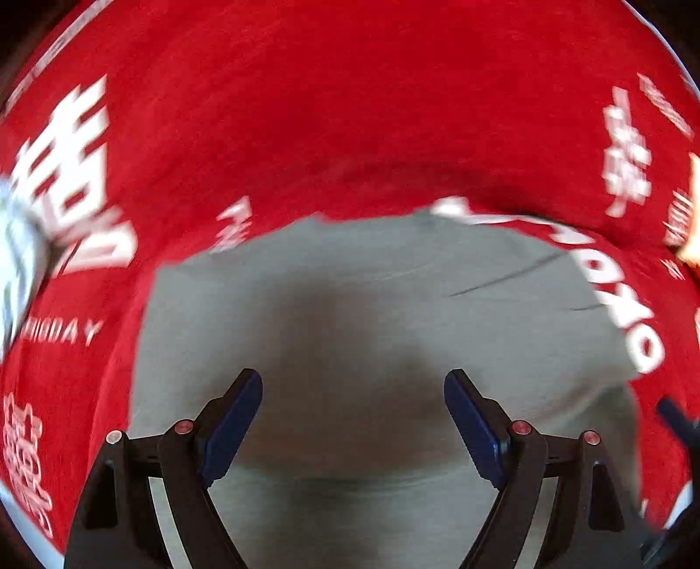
When the red cover at (350, 110) and pixel (412, 449) are compared by distance to the camera, the closer is pixel (412, 449).
The camera is separated from the small grey knit garment at (363, 315) by 20.2cm.
A straight line from the red cover at (350, 110) to the small grey knit garment at (363, 315) would be 18.3cm long.
Relative to the camera, pixel (142, 274) sits at a depth of 27.7cm.
